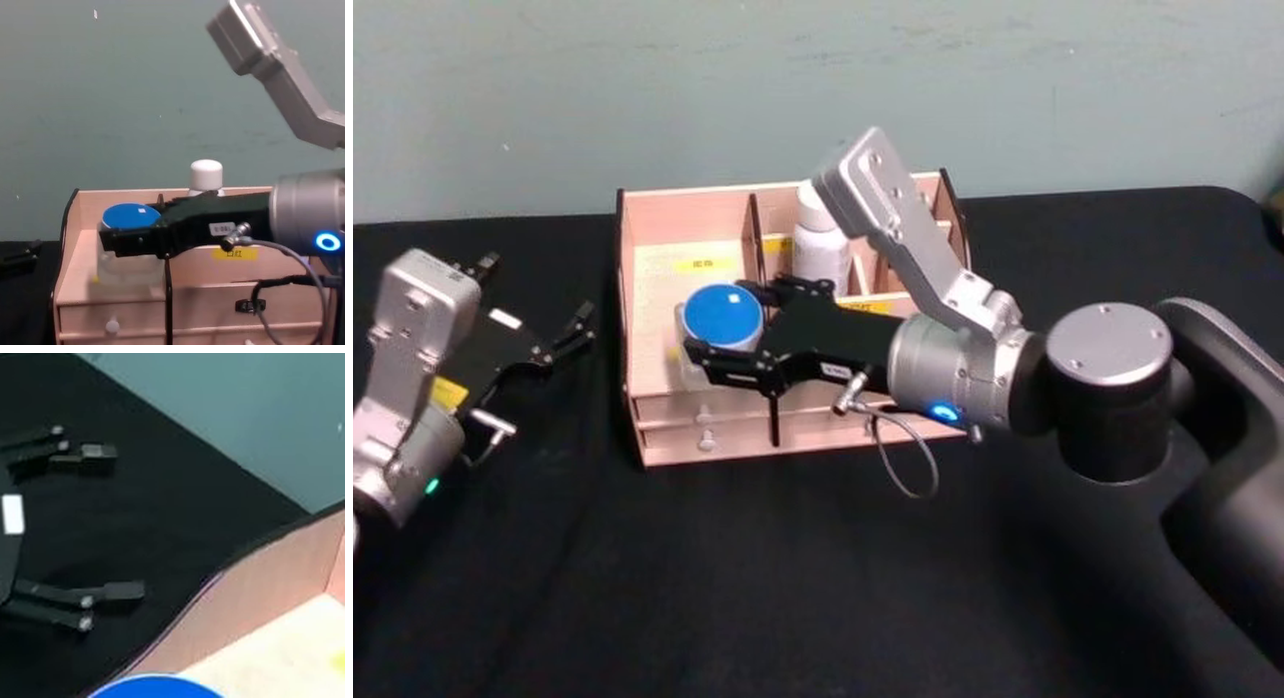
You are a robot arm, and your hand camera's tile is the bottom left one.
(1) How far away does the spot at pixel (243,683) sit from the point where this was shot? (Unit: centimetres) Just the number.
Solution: 29.9
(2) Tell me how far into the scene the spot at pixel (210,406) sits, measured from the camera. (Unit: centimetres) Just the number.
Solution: 64.3
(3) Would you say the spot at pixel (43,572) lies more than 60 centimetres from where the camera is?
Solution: No
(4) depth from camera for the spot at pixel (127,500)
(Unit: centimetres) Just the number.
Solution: 55.9
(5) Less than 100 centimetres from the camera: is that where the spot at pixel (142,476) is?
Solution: Yes
